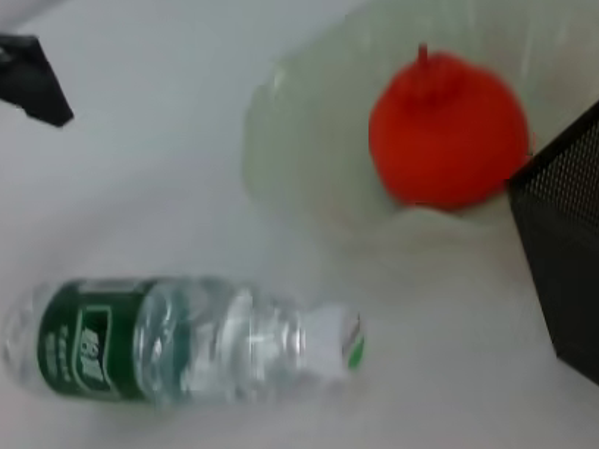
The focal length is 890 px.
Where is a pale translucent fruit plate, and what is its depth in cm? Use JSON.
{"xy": [530, 28], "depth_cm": 53.9}
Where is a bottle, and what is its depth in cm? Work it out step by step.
Position in the image: (154, 341)
Edge pixels: (181, 279), (184, 402)
Span in the image = sqrt((184 - 181)^2 + (402 - 279)^2) = 123 px
Physical span ≈ 5.6 cm
Depth = focal length * physical span / span in the image = 890 * 5.6 / 123 = 40.5 cm
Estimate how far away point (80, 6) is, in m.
0.830
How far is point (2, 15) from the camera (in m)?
0.834
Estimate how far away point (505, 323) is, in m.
0.413
